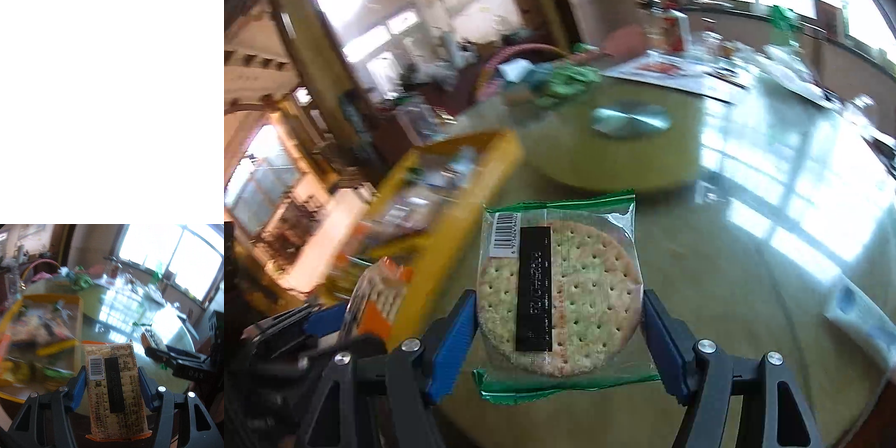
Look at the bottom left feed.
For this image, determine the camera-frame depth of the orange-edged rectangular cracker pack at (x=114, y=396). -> Roughly 8.6 centimetres
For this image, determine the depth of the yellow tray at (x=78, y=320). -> Roughly 25.3 centimetres
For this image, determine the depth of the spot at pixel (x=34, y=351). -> Roughly 16.9 centimetres
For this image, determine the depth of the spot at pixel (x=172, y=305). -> Roughly 76.0 centimetres
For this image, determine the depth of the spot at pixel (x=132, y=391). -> Roughly 8.9 centimetres
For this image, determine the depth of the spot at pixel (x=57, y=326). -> Roughly 20.9 centimetres
